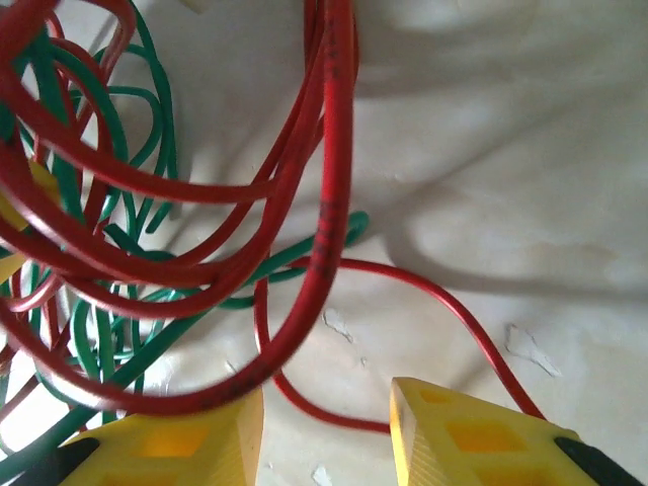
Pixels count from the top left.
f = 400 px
Question: I'd like the distance from the camera to pixel (453, 338). No need to be exact. Write numbers in words.
Answer: one hundred nine millimetres

Question: I'd like the distance from the camera to pixel (529, 174). No need to be exact. Write numbers in words.
Answer: ninety-seven millimetres

Question: I'd like the distance from the camera to pixel (232, 360). No need to be exact. Write numbers in words.
Answer: one hundred thirty-six millimetres

Question: I'd like the distance from the camera to pixel (430, 470). No need to be exact. Write numbers in words.
Answer: sixty-four millimetres

Question: I'd like the distance from the camera to pixel (239, 28). No need to be exact. Write numbers in words.
Answer: one hundred nineteen millimetres

Question: I'd like the distance from the camera to pixel (534, 100). No need to be exact. Write numbers in words.
Answer: ninety-five millimetres

Question: How far is pixel (289, 53) from where the picture was taken? No need to be exact. Write numbers in words.
Answer: one hundred fifteen millimetres

